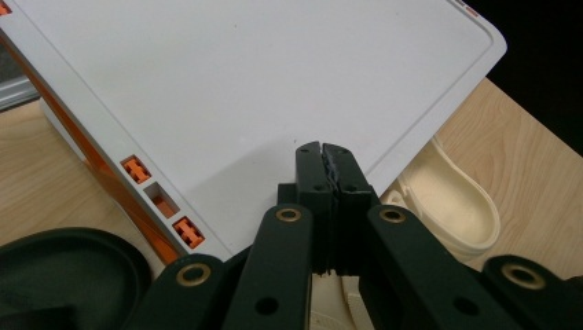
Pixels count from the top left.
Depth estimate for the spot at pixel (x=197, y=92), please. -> 118 mm.
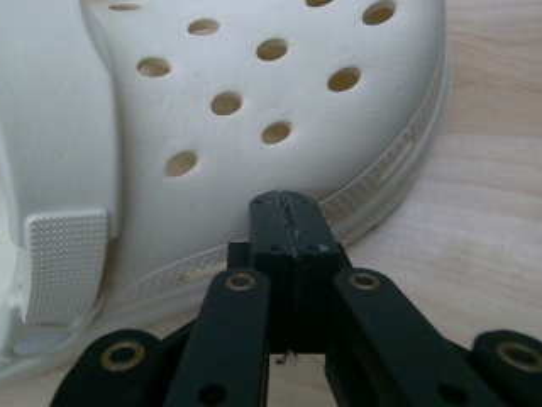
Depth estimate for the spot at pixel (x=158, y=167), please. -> 92 mm.
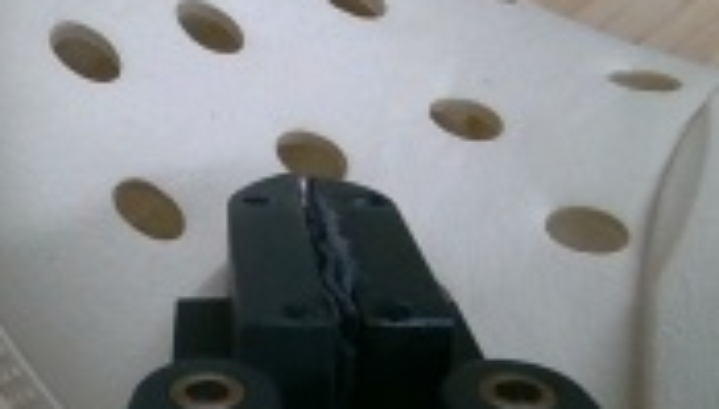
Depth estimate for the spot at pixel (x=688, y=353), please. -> 105 mm.
